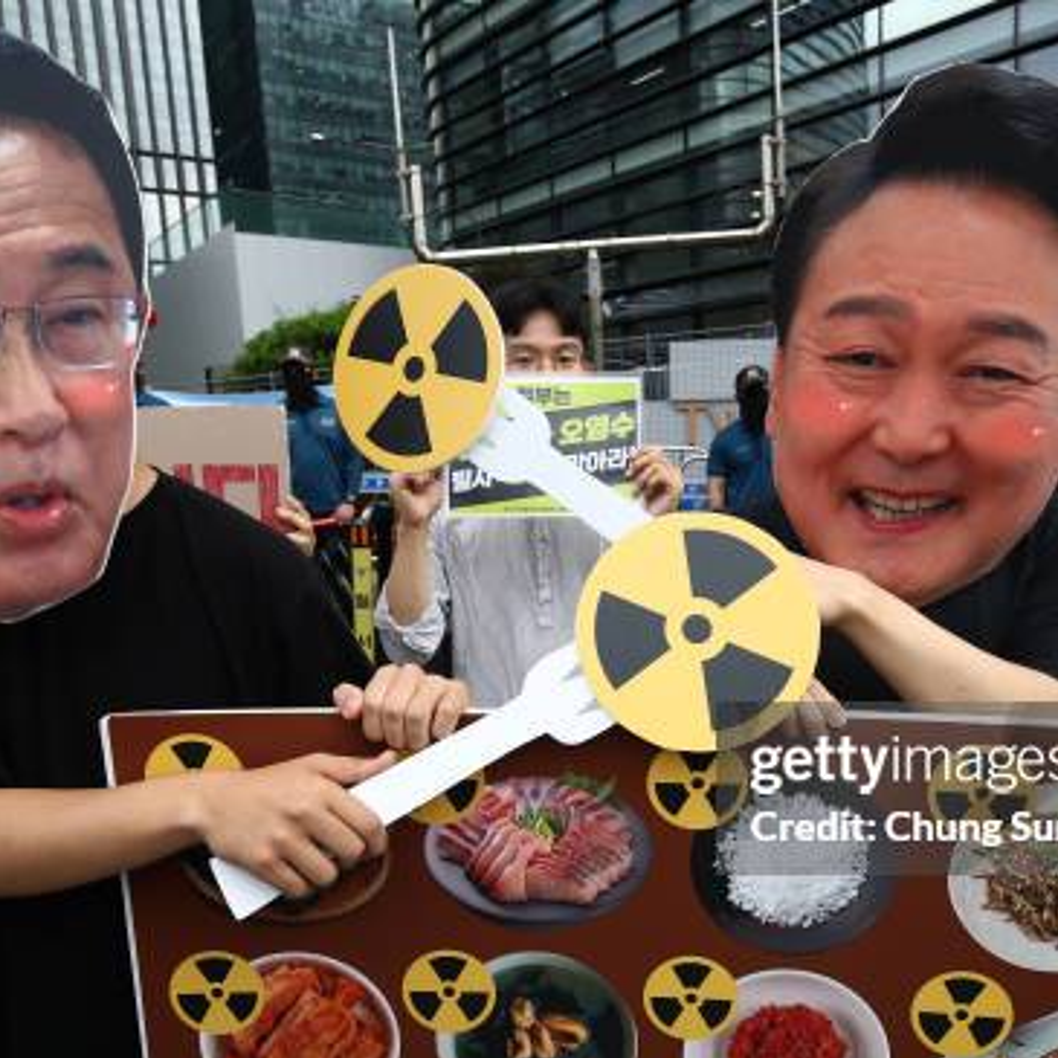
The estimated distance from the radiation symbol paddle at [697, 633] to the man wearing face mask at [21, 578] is 24.1 inches.
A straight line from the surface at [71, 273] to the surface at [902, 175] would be 28.2 inches long.
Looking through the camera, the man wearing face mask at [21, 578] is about 39.0 inches away.
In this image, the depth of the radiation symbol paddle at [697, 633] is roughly 34.6 inches.
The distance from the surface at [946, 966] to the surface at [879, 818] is 5.7 inches.
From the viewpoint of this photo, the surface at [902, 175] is 35.7 inches away.
